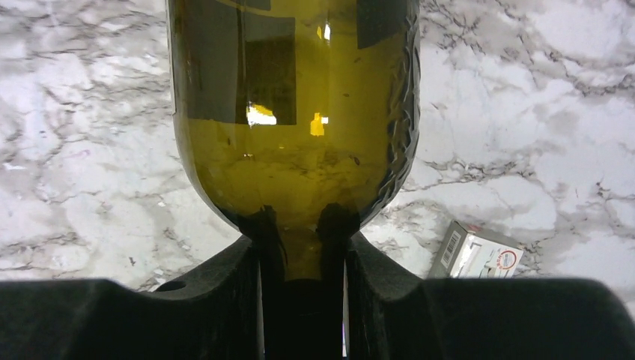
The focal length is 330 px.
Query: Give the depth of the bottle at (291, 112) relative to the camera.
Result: 2.9 in
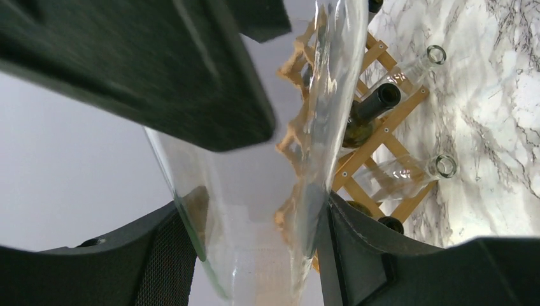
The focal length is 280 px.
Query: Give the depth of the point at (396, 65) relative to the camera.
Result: 18.4 in
